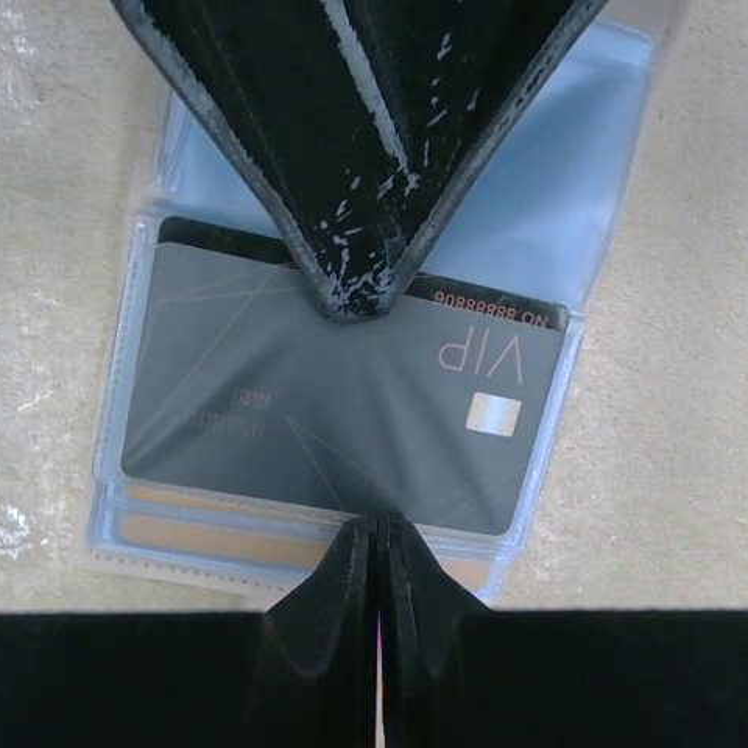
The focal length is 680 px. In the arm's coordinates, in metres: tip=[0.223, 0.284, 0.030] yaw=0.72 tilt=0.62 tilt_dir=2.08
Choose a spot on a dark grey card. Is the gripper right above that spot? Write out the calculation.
Dark grey card: pixel (340, 423)
Going straight down, the gripper lands at: (363, 511)
Offset right in the picture ≈ -0.007 m
Offset up in the picture ≈ 0.026 m
Picture right, in the arm's axes = (cos(yaw), sin(yaw)) = (cos(0.72), sin(0.72)) = (0.752, 0.659)
Picture up, in the arm's axes = (-sin(yaw), cos(yaw)) = (-0.659, 0.752)
Move = offset right × picture right + offset up × picture up = -0.007 × (0.752, 0.659) + 0.026 × (-0.659, 0.752) = (-0.022, 0.015) m
New position = tip + move = (0.223, 0.284) + (-0.022, 0.015) = (0.201, 0.299) m
Distance to move = √((-0.022)² + 0.015²) = 0.027 m
Lined up (within 0.02 m)? 0.027 ≥ 0.02, so no
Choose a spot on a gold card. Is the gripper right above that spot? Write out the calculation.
Gold card: pixel (217, 541)
Going straight down, the gripper lands at: (363, 511)
Offset right in the picture ≈ -0.035 m
Offset up in the picture ≈ -0.002 m
Picture right, in the arm's axes = (cos(yaw), sin(yaw)) = (cos(0.72), sin(0.72)) = (0.752, 0.659)
Picture up, in the arm's axes = (-sin(yaw), cos(yaw)) = (-0.659, 0.752)
Move = offset right × picture right + offset up × picture up = -0.035 × (0.752, 0.659) + (-0.002) × (-0.659, 0.752) = (-0.025, -0.025) m
New position = tip + move = (0.223, 0.284) + (-0.025, -0.025) = (0.198, 0.259) m
Distance to move = √((-0.025)² + (-0.025)²) = 0.035 m
Lined up (within 0.02 m)? 0.035 ≥ 0.02, so no
